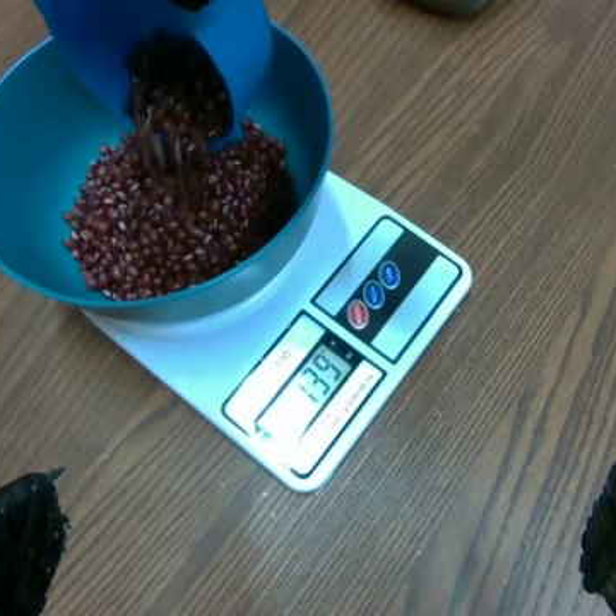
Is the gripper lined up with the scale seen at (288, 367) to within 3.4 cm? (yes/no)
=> no
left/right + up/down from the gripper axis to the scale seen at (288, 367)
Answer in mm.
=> left by 23 mm, down by 78 mm
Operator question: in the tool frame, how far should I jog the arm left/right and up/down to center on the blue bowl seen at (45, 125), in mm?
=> left by 148 mm, up by 33 mm
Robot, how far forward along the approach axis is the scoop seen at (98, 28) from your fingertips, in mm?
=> 180 mm
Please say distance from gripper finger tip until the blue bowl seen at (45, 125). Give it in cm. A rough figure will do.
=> 27 cm
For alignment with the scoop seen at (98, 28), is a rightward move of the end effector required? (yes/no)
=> no
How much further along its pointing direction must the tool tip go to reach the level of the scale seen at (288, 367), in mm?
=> 171 mm
